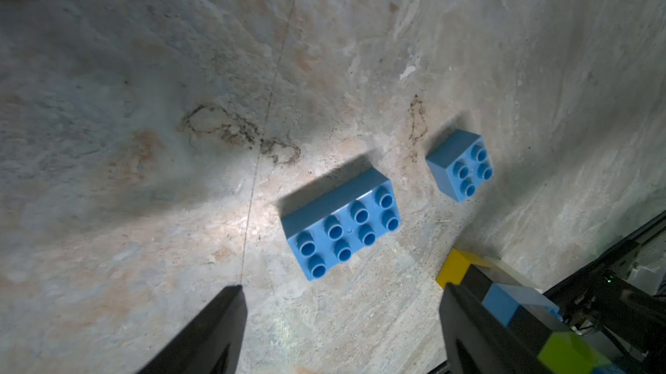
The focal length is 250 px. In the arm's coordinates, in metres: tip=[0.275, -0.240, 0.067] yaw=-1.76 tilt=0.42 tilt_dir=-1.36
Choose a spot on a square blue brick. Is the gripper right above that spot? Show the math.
Square blue brick: at (460, 163)
Spot straight below the gripper: (314, 238)
Gap right in the image ≈ 0.094 m
Gap up in the image ≈ 0.026 m
Image right, in the arm's axes = (cos(yaw), sin(yaw)) = (cos(-1.76), sin(-1.76)) = (-0.188, -0.982)
Image up, in the arm's axes = (-sin(yaw), cos(yaw)) = (0.982, -0.188)
Move = gap right · image right + gap up · image up = 0.094 · (-0.188, -0.982) + 0.026 · (0.982, -0.188) = (0.008, -0.097) m
New position = tip + move = (0.275, -0.240) + (0.008, -0.097) = (0.283, -0.337) m
Distance to move = √(0.008² + (-0.097)²) = 0.097 m
Lined up (within 0.02 m)? 0.097 ≥ 0.02, so no
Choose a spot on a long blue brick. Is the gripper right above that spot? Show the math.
Long blue brick: at (341, 224)
Spot straight below the gripper: (314, 238)
Gap right in the image ≈ 0.014 m
Gap up in the image ≈ 0.005 m
Image right, in the arm's axes = (cos(yaw), sin(yaw)) = (cos(-1.76), sin(-1.76)) = (-0.188, -0.982)
Image up, in the arm's axes = (-sin(yaw), cos(yaw)) = (0.982, -0.188)
Move = gap right · image right + gap up · image up = 0.014 · (-0.188, -0.982) + 0.005 · (0.982, -0.188) = (0.002, -0.015) m
New position = tip + move = (0.275, -0.240) + (0.002, -0.015) = (0.277, -0.255) m
Distance to move = √(0.002² + (-0.015)²) = 0.015 m
Lined up (within 0.02 m)? 0.015 < 0.02, so yes
